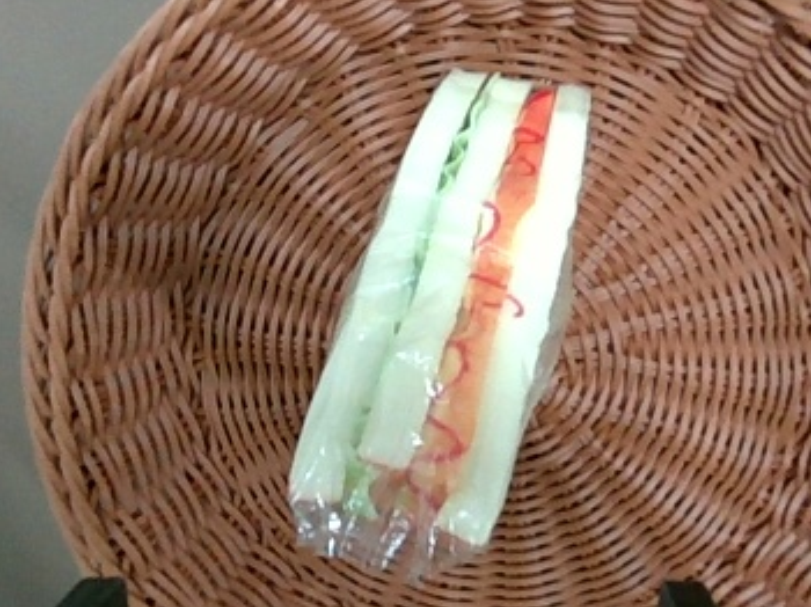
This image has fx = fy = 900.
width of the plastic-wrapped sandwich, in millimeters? 53 millimeters
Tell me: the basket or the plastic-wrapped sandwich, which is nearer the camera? the plastic-wrapped sandwich
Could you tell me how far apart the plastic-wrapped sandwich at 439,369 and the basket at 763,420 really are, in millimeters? 144 millimeters
